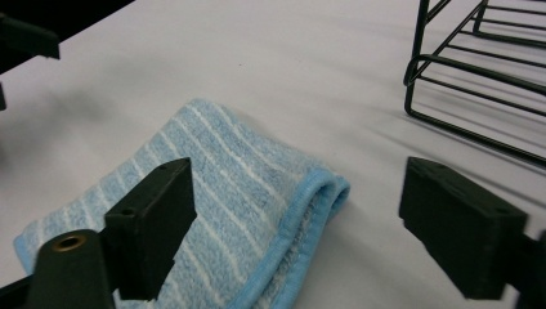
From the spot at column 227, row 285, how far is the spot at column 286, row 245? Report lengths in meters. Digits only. 0.037
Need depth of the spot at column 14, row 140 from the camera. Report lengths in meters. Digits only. 0.288
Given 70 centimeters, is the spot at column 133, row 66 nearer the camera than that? yes
